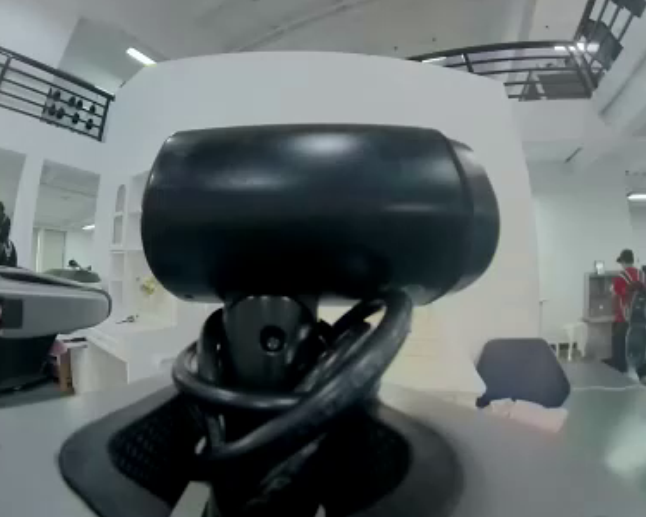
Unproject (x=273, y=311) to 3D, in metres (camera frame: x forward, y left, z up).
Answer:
(0.090, 0.017, -0.019)

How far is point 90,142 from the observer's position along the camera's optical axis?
7.281ft

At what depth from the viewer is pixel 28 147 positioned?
152.2cm

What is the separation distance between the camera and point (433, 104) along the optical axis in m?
1.161

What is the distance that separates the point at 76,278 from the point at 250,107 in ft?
7.137

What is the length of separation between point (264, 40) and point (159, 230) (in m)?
5.625

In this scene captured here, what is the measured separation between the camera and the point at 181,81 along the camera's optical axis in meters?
1.831

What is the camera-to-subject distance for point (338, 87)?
1.323 metres

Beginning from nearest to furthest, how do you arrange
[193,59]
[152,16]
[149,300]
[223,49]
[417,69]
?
[417,69], [149,300], [193,59], [152,16], [223,49]

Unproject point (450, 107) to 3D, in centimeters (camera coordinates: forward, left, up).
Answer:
(113.7, -64.3, 70.2)

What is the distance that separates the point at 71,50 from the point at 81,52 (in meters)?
0.182

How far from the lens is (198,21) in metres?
3.142

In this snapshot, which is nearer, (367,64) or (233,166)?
(233,166)

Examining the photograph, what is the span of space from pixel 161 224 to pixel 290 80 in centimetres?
175.8

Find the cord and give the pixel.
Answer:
(331, 388)

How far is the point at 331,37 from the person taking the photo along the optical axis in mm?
3915

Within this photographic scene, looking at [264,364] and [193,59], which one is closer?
[264,364]

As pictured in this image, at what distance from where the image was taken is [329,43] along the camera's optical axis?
3998 millimetres
